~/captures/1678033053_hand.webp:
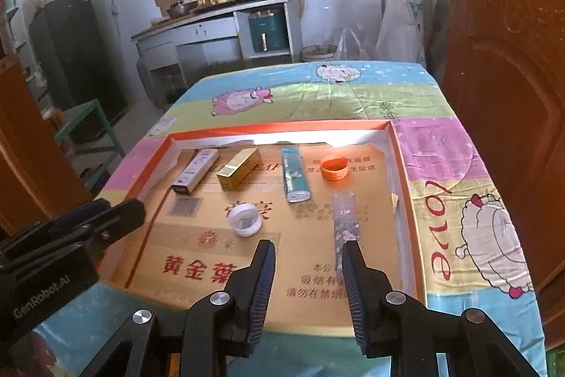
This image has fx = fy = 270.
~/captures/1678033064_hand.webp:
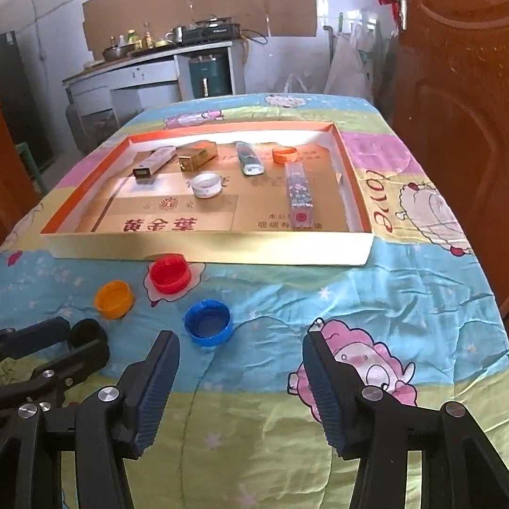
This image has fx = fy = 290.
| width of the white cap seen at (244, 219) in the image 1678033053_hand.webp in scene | 3.0 cm |
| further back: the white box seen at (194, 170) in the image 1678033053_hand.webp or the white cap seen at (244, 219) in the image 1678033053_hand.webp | the white box |
